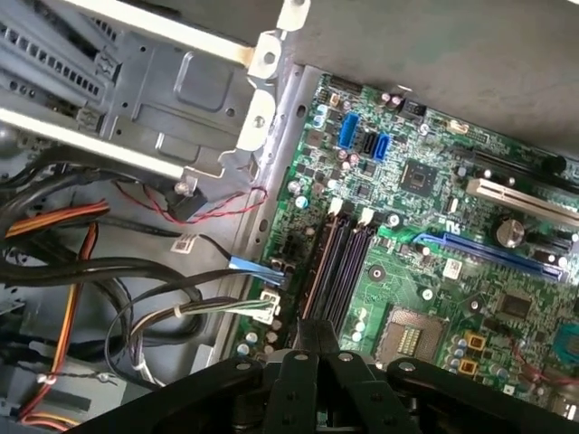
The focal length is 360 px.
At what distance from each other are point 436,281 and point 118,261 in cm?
20.7

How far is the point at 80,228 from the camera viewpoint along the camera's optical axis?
0.801 feet

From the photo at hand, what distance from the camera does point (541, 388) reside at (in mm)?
260

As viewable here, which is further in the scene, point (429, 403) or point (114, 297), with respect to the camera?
point (114, 297)

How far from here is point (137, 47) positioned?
0.24 metres

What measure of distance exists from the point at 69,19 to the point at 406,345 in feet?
0.93

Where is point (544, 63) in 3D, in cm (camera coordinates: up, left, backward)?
(7.3, -11.8, -16.4)

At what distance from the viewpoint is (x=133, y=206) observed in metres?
0.25

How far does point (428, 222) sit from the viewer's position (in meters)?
0.25

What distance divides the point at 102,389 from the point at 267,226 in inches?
5.42

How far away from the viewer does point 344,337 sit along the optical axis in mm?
245

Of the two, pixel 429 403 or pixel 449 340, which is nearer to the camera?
pixel 429 403

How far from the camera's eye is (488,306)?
25.5 cm

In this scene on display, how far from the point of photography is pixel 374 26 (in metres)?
0.18

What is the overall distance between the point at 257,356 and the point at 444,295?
138 mm

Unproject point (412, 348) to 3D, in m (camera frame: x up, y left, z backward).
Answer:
(-0.091, -0.087, -0.252)

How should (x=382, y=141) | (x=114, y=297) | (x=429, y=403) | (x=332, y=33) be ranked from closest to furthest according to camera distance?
(x=429, y=403) → (x=332, y=33) → (x=114, y=297) → (x=382, y=141)

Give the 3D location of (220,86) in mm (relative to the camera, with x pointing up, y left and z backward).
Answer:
(95, 49, -252)

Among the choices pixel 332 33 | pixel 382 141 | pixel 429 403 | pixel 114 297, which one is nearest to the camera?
pixel 429 403

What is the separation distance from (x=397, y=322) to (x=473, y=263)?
69 millimetres

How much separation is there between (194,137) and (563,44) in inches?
8.31

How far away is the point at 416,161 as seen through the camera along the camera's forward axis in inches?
9.71

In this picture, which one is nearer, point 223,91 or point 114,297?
point 114,297
